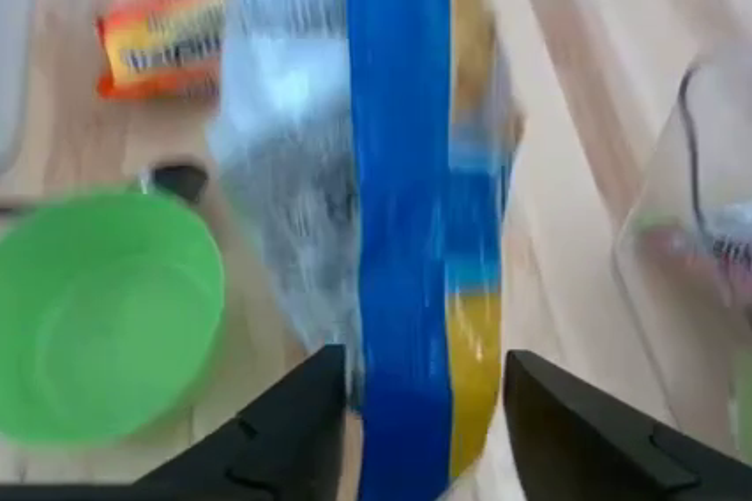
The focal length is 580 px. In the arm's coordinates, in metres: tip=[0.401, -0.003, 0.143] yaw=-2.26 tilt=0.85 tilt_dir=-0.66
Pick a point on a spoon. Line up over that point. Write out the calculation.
Spoon: pixel (180, 177)
Going straight down, the gripper lands at: (430, 369)
Gap right in the image ≈ -0.114 m
Gap up in the image ≈ 0.146 m
Image right, in the arm's axes = (cos(yaw), sin(yaw)) = (cos(-2.26), sin(-2.26)) = (-0.636, -0.772)
Image up, in the arm's axes = (-sin(yaw), cos(yaw)) = (0.772, -0.636)
Move = gap right × image right + gap up × image up = -0.114 × (-0.636, -0.772) + 0.146 × (0.772, -0.636) = (0.185, -0.005) m
New position = tip + move = (0.401, -0.003) + (0.185, -0.005) = (0.586, -0.008) m
Length of the move = √(0.185² + (-0.005)²) = 0.185 m
Lined up to begin with (within 0.02 m)? 0.185 ≥ 0.02, so no
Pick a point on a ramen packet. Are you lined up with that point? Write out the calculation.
Ramen packet: pixel (364, 131)
Going straight down, the gripper lands at: (430, 369)
Gap right in the image ≈ -0.012 m
Gap up in the image ≈ 0.025 m
Image right, in the arm's axes = (cos(yaw), sin(yaw)) = (cos(-2.26), sin(-2.26)) = (-0.636, -0.772)
Image up, in the arm's axes = (-sin(yaw), cos(yaw)) = (0.772, -0.636)
Move = gap right × image right + gap up × image up = -0.012 × (-0.636, -0.772) + 0.025 × (0.772, -0.636) = (0.027, -0.007) m
New position = tip + move = (0.401, -0.003) + (0.027, -0.007) = (0.428, -0.010) m
Length of the move = √(0.027² + (-0.007)²) = 0.028 m
Lined up (within 0.02 m)? 0.028 ≥ 0.02, so no
